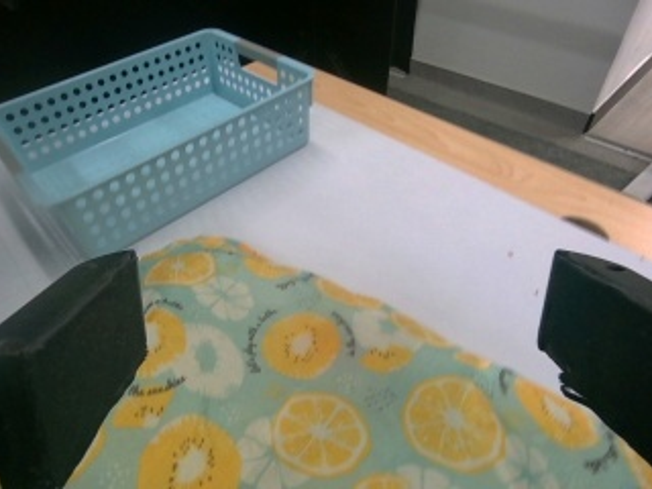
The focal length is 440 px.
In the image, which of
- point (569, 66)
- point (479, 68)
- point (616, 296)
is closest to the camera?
point (616, 296)

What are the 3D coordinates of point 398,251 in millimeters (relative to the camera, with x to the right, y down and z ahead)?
(62, 6, 388)

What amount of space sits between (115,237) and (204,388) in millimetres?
195

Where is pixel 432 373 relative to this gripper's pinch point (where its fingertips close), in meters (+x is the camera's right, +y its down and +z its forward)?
(0.060, 0.070, 0.151)

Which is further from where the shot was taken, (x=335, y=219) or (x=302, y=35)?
(x=302, y=35)

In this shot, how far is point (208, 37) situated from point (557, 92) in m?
1.49

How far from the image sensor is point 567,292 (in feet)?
0.29

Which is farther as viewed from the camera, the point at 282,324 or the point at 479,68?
the point at 479,68

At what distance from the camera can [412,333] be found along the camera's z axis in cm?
28.6

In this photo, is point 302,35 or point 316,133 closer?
point 316,133

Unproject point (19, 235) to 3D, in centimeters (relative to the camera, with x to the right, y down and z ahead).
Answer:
(-30.7, -0.9, 42.3)

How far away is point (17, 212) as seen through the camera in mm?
445

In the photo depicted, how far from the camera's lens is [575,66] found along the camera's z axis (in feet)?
5.10

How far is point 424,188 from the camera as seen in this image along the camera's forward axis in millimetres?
449

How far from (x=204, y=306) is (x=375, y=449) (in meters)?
0.14

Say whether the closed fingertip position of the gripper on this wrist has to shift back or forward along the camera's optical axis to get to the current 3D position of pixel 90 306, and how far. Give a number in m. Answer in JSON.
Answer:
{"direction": "back", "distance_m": 0.044}

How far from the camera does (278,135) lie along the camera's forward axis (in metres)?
0.47

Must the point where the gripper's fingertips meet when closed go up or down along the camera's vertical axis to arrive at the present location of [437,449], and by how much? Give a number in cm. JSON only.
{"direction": "down", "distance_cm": 10.2}

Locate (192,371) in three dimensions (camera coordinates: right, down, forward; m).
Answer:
(-0.082, 0.078, 0.267)

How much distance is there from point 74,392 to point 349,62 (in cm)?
170.7

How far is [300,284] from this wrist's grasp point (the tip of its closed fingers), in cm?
20.2

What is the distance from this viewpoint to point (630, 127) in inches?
65.90

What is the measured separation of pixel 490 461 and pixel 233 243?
0.25 metres

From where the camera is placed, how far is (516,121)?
1725 millimetres

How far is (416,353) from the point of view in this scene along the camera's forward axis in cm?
27.3

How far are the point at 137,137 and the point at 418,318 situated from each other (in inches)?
15.98

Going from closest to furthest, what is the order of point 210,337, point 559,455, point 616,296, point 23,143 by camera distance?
point 616,296 → point 559,455 → point 210,337 → point 23,143
